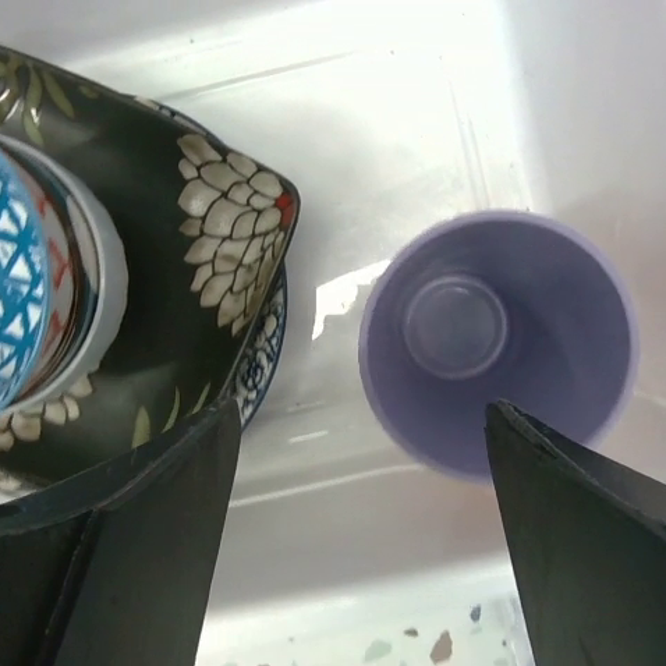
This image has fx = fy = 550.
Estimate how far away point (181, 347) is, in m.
0.278
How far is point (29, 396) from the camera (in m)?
0.207
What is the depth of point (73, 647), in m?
0.070
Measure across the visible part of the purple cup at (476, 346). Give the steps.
Actual size ≈ 8.5 cm
Endpoints: (364, 385), (627, 296)
Size in pixels = sqrt((627 - 364)^2 + (385 - 296)^2) = 278 px
